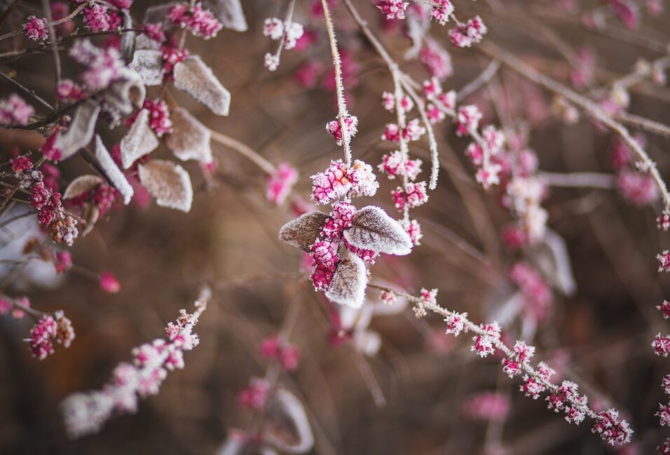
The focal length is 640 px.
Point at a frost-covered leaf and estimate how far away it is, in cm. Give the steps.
Location: (378, 233)
Endpoints: (352, 221), (411, 246)
Apparent span = √((411 - 352)² + (246 - 221)²) = 64 px
Real span ≈ 1.9 cm
Depth = focal length · real span / apparent span = 640 · 1.9 / 64 = 19.0 cm
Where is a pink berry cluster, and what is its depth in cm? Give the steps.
Location: (532, 374)
Endpoints: (408, 296), (629, 441)
Apparent span = √((629 - 408)² + (441 - 296)²) = 264 px
Real span ≈ 8.5 cm
Depth = focal length · real span / apparent span = 640 · 8.5 / 264 = 20.6 cm
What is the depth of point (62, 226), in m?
0.21
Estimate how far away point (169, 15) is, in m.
0.22
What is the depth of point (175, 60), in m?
0.22
